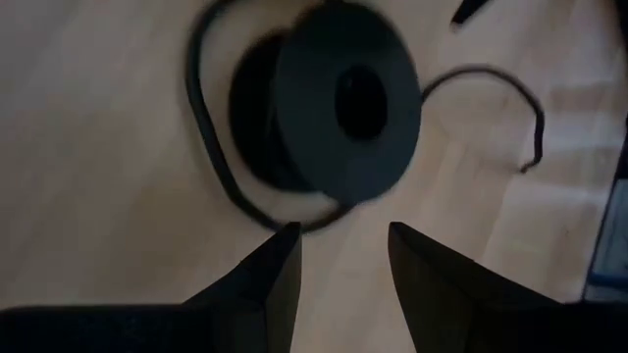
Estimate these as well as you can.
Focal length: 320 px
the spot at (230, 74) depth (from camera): 11.4 cm
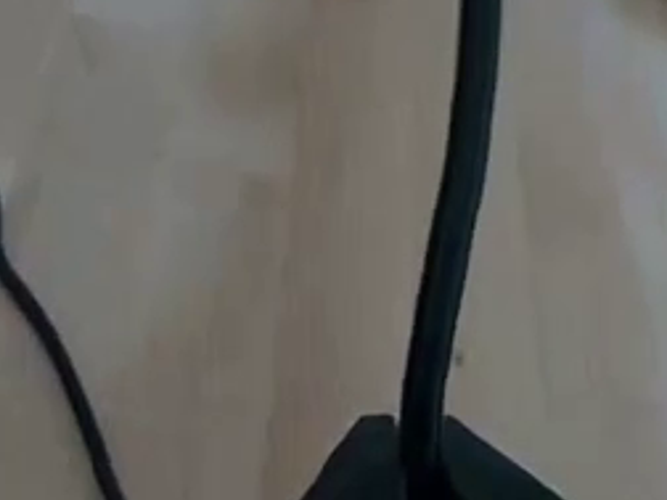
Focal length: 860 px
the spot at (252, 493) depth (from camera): 21.9 cm
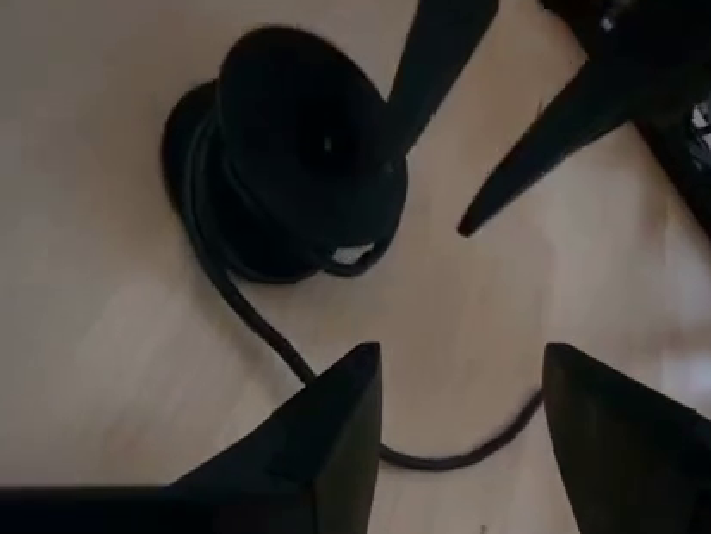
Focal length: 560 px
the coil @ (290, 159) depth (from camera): 15.7 cm
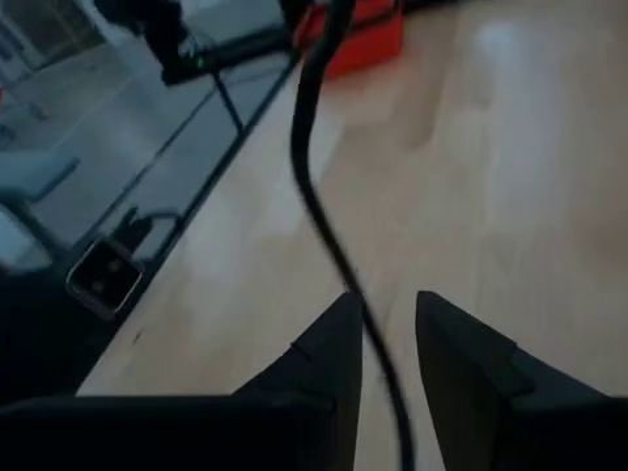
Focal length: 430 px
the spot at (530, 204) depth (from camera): 22.8 cm
